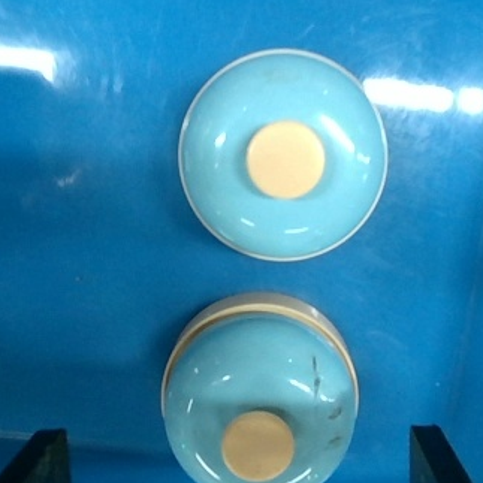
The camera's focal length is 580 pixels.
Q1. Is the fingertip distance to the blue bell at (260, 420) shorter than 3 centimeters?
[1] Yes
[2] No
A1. 1

